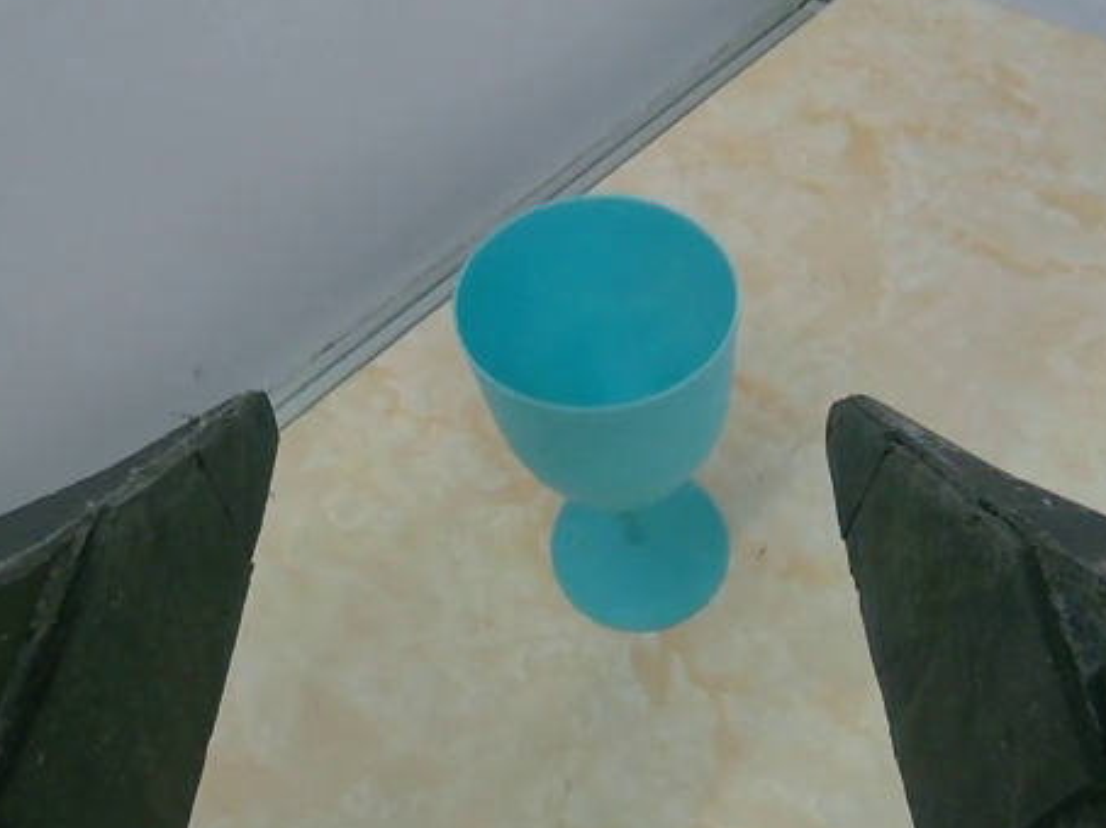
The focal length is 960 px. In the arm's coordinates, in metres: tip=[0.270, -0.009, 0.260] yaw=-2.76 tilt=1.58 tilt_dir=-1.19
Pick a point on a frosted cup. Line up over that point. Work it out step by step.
Frosted cup: pixel (595, 310)
Where the gripper would land: (642, 798)
Offset right in the picture ≈ -0.001 m
Offset up in the picture ≈ 0.121 m
Picture right, in the arm's axes = (cos(yaw), sin(yaw)) = (cos(-2.76), sin(-2.76)) = (-0.928, -0.372)
Picture up, in the arm's axes = (-sin(yaw), cos(yaw)) = (0.372, -0.928)
Move = offset right × picture right + offset up × picture up = -0.001 × (-0.928, -0.372) + 0.121 × (0.372, -0.928) = (0.046, -0.112) m
New position = tip + move = (0.270, -0.009) + (0.046, -0.112) = (0.316, -0.121) m
Length of the move = √(0.046² + (-0.112)²) = 0.121 m
Lined up to begin with (within 0.02 m)? 0.121 ≥ 0.02, so no
